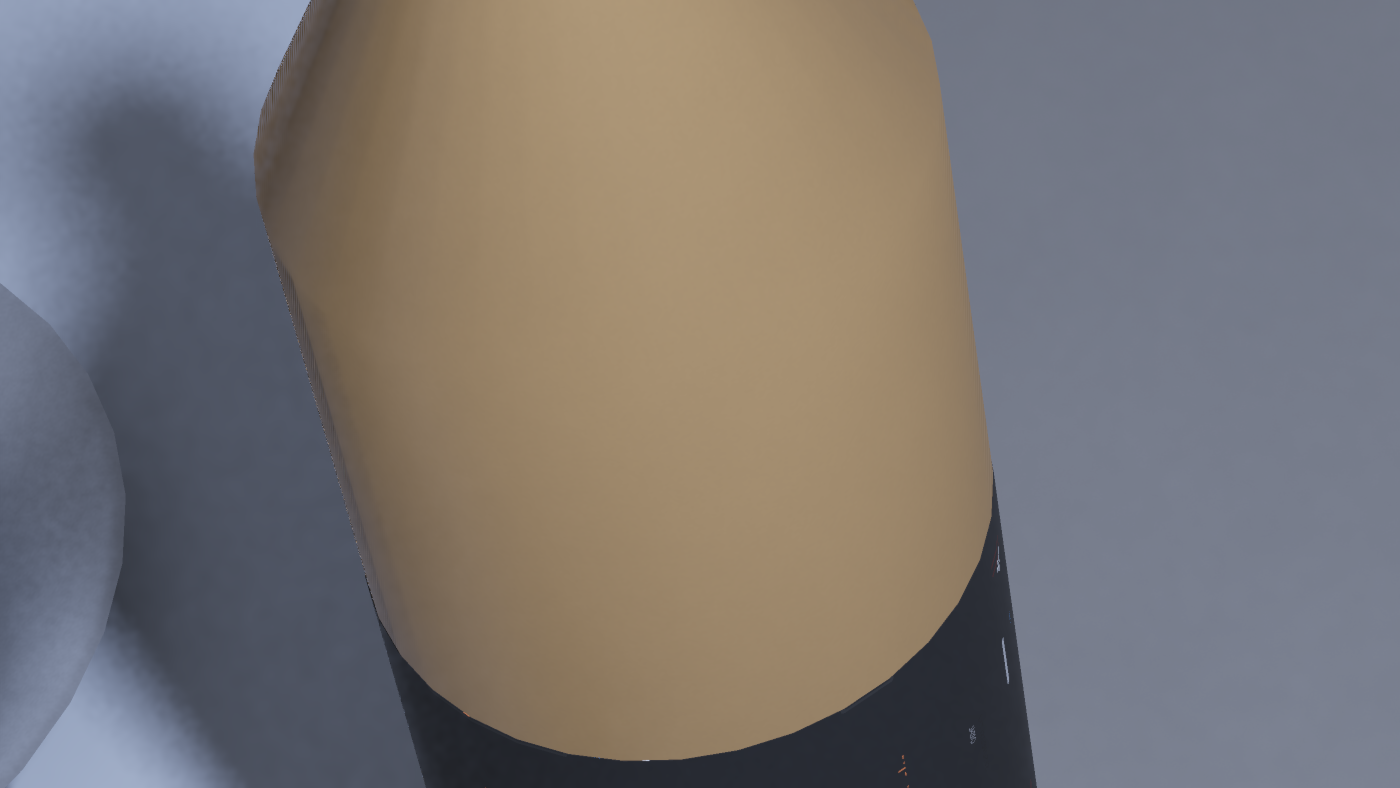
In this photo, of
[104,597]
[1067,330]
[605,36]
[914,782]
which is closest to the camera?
[605,36]

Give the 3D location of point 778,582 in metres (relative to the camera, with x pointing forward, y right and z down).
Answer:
(0.657, 0.010, 0.024)

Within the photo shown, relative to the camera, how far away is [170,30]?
100.7cm

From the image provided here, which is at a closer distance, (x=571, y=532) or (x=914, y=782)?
(x=571, y=532)

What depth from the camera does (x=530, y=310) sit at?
24.37 inches

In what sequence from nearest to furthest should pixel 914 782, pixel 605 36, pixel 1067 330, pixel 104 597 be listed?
pixel 605 36, pixel 914 782, pixel 104 597, pixel 1067 330

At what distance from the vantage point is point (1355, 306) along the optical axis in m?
1.839

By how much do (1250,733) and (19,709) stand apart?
898 mm

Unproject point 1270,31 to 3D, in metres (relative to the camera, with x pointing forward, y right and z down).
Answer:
(1.933, 0.215, -0.137)

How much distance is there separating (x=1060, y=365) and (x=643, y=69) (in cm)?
123.8

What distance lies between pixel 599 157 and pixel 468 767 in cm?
12.2

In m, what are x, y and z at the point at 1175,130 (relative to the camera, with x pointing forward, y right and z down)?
(1.906, 0.177, -0.098)

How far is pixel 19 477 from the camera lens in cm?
91.8

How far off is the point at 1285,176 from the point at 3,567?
40.90 inches

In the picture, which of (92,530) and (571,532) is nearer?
(571,532)

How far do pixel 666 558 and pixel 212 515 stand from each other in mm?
288

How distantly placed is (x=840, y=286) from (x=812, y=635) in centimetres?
6.0

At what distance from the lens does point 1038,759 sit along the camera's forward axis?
1.727m

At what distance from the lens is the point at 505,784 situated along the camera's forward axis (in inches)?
27.45

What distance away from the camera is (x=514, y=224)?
2.019 feet

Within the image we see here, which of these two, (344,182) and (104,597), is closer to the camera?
(344,182)

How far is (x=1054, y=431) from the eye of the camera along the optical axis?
1819 millimetres

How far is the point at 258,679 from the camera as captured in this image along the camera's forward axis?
89.8cm
